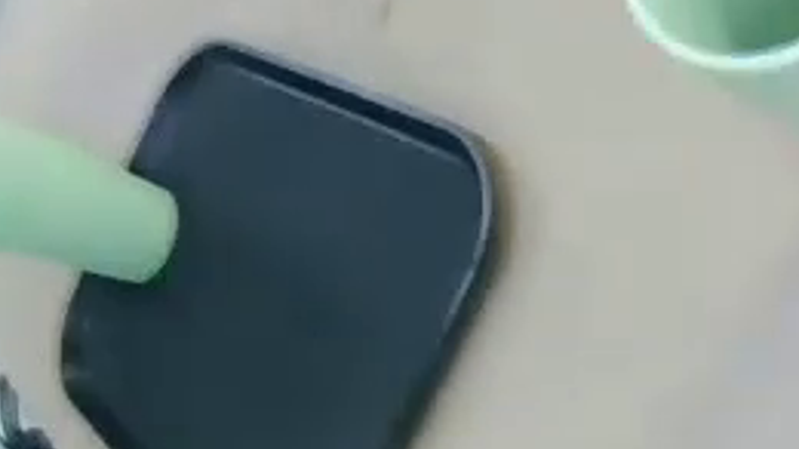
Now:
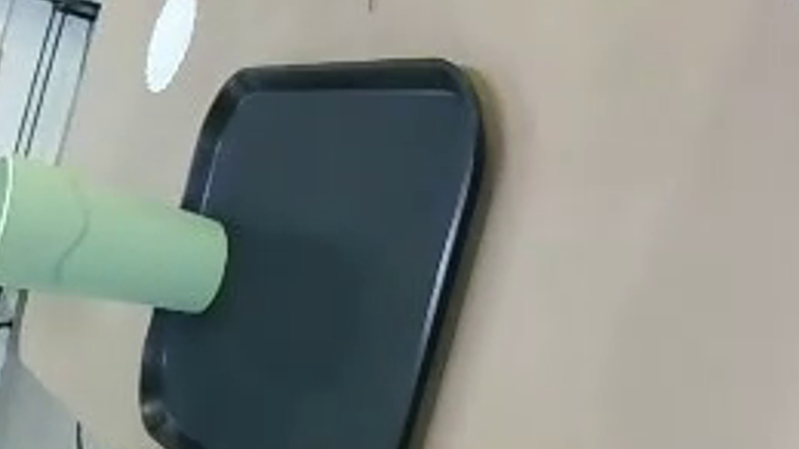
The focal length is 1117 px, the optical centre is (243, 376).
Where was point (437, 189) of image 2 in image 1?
[431, 260]
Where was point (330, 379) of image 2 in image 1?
[280, 414]
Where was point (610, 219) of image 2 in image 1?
[617, 370]
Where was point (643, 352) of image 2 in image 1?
out of view
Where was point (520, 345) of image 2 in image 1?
out of view
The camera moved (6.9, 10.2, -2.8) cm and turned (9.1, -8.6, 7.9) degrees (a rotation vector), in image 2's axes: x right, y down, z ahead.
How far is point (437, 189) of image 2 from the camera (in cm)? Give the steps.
Match in image 1: (431, 260)
Lens distortion: small
Corrected for the turn = (431, 260) rotated by (-9.1, 8.6, -7.9) degrees = (601, 399)
Shift in y = 399 - 189 = 210 px
Pixels from centre = 399 - 376 = 23 px
Depth = (focal length * move down - pixels from centre * move ahead) / shift = (1117 * 10.2 - 23 * (-2.8)) / 210 = (11393.4 - (-64.4)) / 210 = 11457.8 / 210 = 54.6 cm
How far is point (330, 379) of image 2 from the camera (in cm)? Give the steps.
Match in image 1: (280, 414)
Lens distortion: small
Corrected for the turn = (280, 414) rotated by (-9.1, 8.6, -7.9) degrees = (470, 579)
Shift in y = 579 - 379 = 200 px
Pixels from centre = 579 - 376 = 203 px
Depth = (focal length * move down - pixels from centre * move ahead) / shift = (1117 * 10.2 - 203 * (-2.8)) / 200 = (11393.4 - (-568.4)) / 200 = 11961.8 / 200 = 59.8 cm
